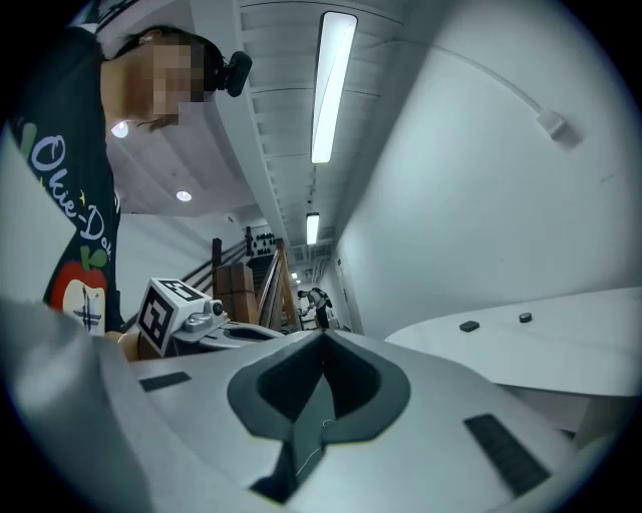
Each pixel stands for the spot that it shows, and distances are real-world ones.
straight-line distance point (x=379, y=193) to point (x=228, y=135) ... 1.52 m
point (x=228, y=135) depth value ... 0.91 m
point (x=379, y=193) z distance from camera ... 1.48 m
